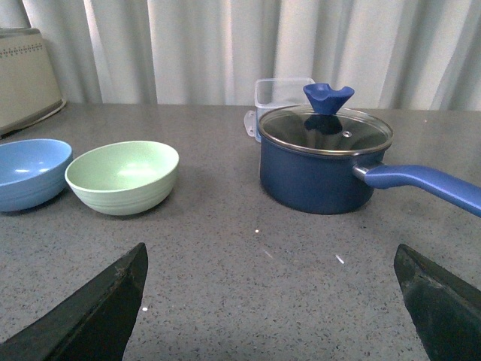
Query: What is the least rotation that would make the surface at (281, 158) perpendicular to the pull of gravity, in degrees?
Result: roughly 85 deg
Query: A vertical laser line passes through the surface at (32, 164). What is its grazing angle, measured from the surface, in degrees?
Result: roughly 33 deg
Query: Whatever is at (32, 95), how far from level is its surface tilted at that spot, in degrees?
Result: roughly 89 deg
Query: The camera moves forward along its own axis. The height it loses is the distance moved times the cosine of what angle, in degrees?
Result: roughly 60 deg
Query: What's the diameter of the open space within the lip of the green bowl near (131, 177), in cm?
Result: roughly 13 cm
